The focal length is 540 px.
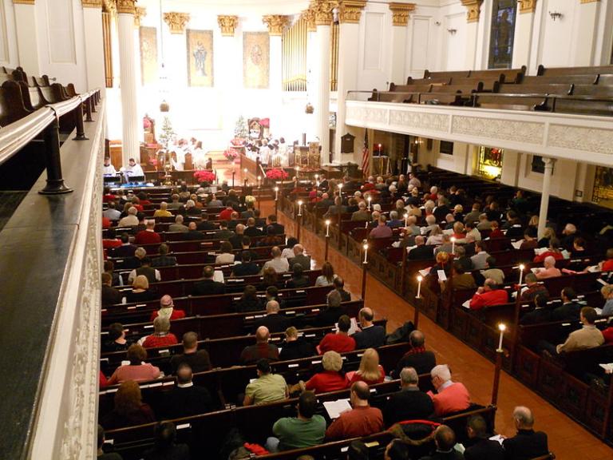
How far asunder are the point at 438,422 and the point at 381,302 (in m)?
5.50

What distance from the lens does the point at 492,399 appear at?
6648 millimetres

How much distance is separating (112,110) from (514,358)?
63.0ft

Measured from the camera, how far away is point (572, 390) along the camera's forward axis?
6.91 meters

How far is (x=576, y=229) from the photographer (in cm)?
1282

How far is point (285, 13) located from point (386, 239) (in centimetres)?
1876

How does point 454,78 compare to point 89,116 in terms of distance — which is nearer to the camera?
point 89,116

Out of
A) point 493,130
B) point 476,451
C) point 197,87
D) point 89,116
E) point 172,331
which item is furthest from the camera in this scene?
point 197,87

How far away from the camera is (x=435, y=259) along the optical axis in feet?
35.7

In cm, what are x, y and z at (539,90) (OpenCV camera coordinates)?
(640, -382, 1487)

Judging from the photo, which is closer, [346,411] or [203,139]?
[346,411]

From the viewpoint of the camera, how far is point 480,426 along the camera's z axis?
475 cm

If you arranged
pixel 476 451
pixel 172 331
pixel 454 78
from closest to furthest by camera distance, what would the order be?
pixel 476 451
pixel 172 331
pixel 454 78

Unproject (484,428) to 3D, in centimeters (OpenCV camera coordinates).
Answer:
(157, 175, 479)

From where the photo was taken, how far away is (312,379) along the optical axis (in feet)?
19.5

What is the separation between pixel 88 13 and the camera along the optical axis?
18.9m

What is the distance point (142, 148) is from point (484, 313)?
58.7 feet

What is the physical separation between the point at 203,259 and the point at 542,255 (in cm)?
644

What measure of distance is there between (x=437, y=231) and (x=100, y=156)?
24.4ft

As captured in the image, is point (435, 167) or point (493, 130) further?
point (435, 167)

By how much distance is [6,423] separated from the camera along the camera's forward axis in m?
1.02

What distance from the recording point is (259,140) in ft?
84.8

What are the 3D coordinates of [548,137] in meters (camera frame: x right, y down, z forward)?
(5.46, -2.08, 12.23)
